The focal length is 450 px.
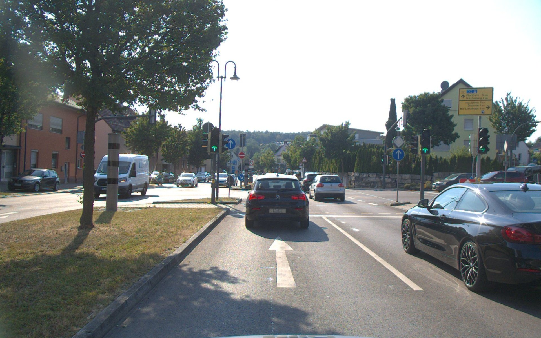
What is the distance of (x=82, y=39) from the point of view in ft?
26.1

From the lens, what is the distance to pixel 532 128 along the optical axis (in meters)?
49.9

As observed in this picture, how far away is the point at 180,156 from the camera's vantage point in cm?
7187

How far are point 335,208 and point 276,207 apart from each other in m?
8.87

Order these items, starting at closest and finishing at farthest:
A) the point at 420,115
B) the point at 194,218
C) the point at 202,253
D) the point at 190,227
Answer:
the point at 202,253 < the point at 190,227 < the point at 194,218 < the point at 420,115

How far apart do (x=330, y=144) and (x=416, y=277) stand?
158 ft

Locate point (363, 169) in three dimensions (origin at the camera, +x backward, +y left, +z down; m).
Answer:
(-51.53, -9.99, 0.39)

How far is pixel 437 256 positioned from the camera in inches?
316

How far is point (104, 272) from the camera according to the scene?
20.3 feet

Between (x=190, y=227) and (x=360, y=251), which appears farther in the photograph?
(x=190, y=227)

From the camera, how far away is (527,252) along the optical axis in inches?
201

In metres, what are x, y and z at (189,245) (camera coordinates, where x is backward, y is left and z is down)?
(-8.64, 1.62, 1.44)

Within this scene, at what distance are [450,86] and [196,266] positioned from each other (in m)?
62.1

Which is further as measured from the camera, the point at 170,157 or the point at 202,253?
the point at 170,157

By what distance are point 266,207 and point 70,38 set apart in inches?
229

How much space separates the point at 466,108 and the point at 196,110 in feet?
51.1

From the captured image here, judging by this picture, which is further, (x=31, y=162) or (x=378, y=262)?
(x=31, y=162)

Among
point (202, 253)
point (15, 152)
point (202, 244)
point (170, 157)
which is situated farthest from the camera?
point (170, 157)

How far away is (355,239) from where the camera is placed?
1050 centimetres

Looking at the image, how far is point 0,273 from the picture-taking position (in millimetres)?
6326

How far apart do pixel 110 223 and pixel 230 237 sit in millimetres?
3731

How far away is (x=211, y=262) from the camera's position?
305 inches

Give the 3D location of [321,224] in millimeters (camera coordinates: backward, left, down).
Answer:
(-13612, -1408, 1665)
